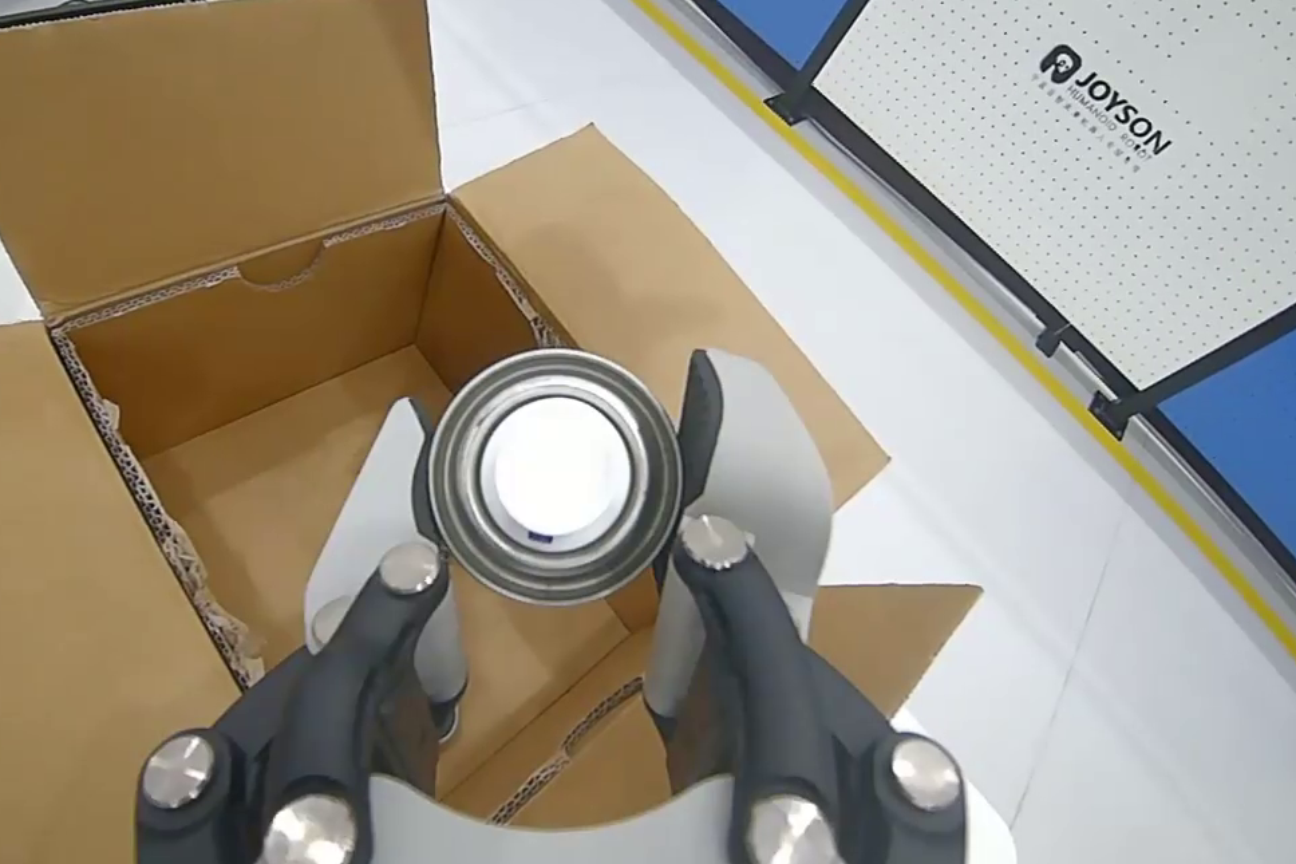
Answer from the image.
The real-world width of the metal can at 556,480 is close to 4.1 centimeters.
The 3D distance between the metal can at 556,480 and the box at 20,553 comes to 24.8 centimeters.
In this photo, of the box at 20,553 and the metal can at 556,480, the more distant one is the box.
